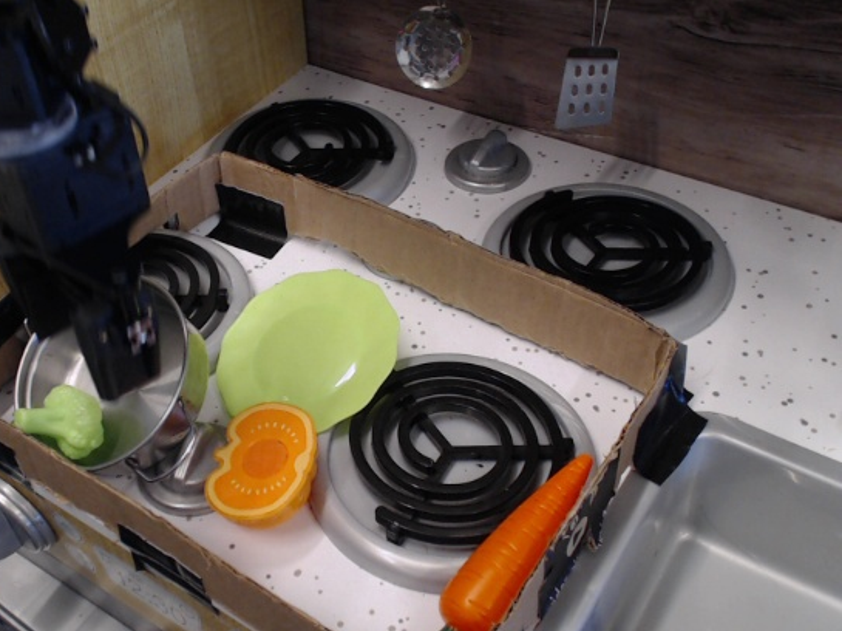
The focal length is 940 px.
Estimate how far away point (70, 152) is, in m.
0.33
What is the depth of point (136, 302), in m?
0.35
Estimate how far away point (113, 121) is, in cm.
33.3
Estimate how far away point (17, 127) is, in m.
0.31
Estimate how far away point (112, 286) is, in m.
0.33
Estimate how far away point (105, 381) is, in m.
0.36
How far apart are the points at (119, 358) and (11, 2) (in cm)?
13.2
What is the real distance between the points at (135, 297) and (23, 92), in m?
0.08
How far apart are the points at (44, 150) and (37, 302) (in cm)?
10.1
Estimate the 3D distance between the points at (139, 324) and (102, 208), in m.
0.05
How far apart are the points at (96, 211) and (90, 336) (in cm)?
4.7
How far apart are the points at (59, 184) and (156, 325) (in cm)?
6.3
